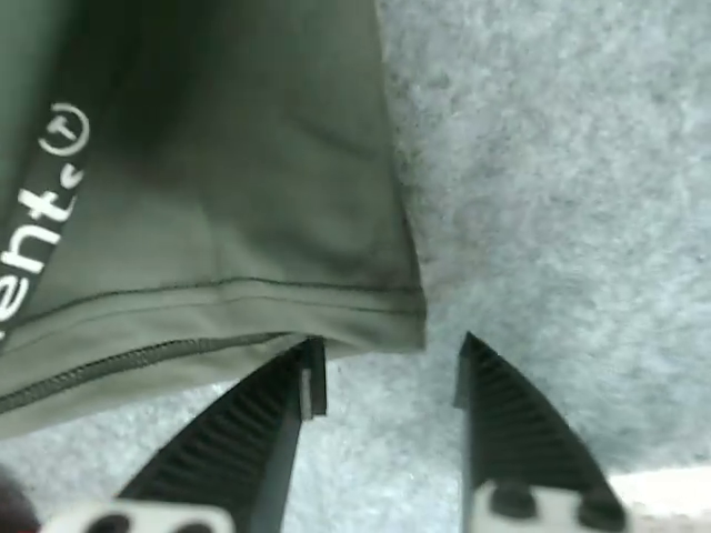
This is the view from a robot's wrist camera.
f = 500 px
[request] In this picture, how far from the camera is the point at (100, 240)?
[reply] From the viewpoint of this photo, the point at (100, 240) is 14.9 cm away.
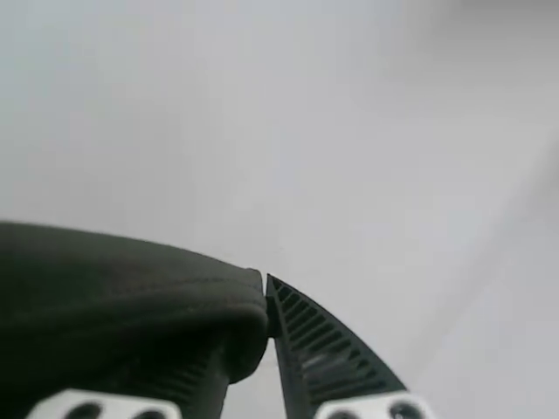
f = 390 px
[request] In this picture, how far from the camera is the point at (65, 106)?
[reply] From the viewpoint of this photo, the point at (65, 106) is 38.1 cm away.
